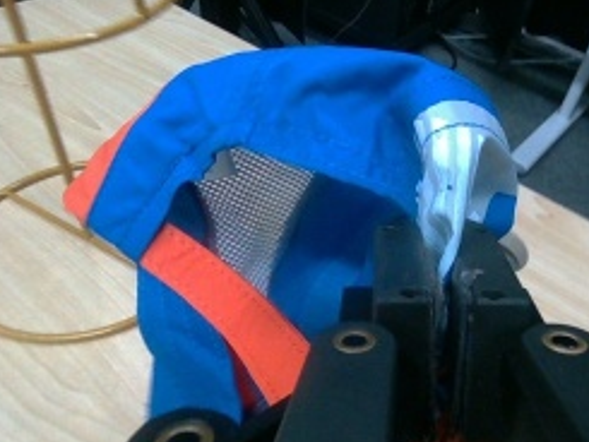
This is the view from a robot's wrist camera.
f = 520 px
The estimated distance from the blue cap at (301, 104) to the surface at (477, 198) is 51 mm.
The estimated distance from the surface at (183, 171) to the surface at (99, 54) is 463 mm.
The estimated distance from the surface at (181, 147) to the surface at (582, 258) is 351 mm.
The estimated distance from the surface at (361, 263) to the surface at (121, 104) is 400 mm.
